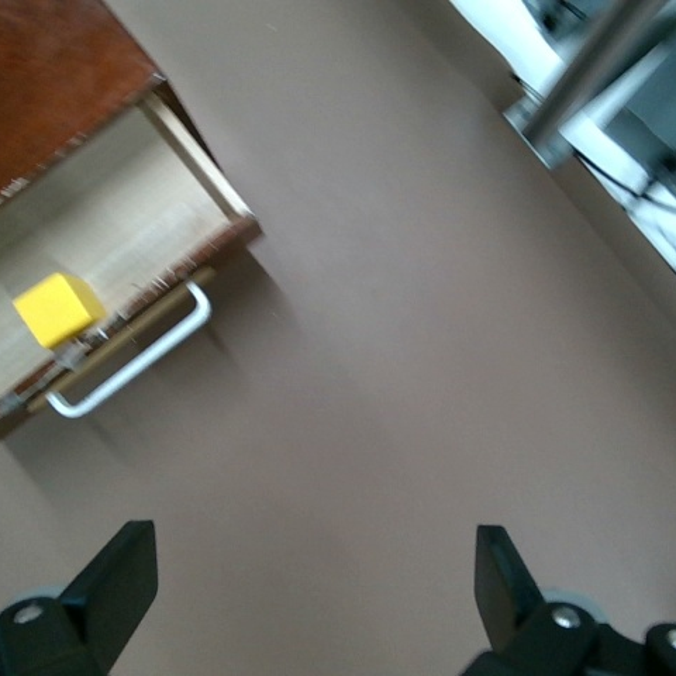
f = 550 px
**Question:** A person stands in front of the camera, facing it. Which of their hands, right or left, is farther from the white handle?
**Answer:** left

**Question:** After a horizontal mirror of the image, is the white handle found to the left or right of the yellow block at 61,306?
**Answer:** left

